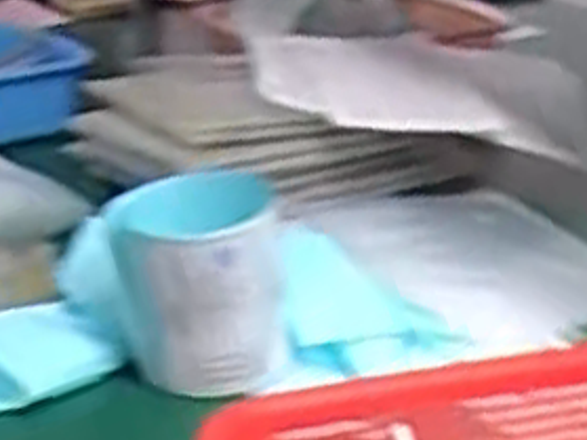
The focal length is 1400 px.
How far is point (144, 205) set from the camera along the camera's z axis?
2.691 ft

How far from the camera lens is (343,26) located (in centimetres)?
128.0

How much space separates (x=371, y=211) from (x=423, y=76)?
0.162m

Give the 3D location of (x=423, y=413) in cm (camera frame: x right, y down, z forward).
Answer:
(6.1, 9.1, 65.4)

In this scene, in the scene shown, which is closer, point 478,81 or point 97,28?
point 478,81

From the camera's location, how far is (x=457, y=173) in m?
1.143

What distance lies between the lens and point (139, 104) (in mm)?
1161

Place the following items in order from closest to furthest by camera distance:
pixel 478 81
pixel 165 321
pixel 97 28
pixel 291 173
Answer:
1. pixel 165 321
2. pixel 291 173
3. pixel 478 81
4. pixel 97 28

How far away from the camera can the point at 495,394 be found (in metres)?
0.660

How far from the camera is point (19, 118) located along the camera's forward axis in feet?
4.055

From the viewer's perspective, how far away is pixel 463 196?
1.117 meters

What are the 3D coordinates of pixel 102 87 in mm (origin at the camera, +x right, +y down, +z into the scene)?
(-159, -110, 1160)

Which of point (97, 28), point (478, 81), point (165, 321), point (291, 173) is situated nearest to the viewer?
point (165, 321)

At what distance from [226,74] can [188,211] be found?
0.352 metres

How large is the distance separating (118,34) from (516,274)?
2.743ft

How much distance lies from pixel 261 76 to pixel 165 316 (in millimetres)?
351

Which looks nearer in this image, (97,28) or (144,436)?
(144,436)

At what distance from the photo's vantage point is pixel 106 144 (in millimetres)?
1138

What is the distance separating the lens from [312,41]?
1258 mm

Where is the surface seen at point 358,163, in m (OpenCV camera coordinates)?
(0.051, -0.044, 1.089)

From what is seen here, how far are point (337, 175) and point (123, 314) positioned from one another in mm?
318

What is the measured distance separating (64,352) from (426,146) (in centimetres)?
41.5

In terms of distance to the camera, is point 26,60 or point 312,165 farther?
point 26,60
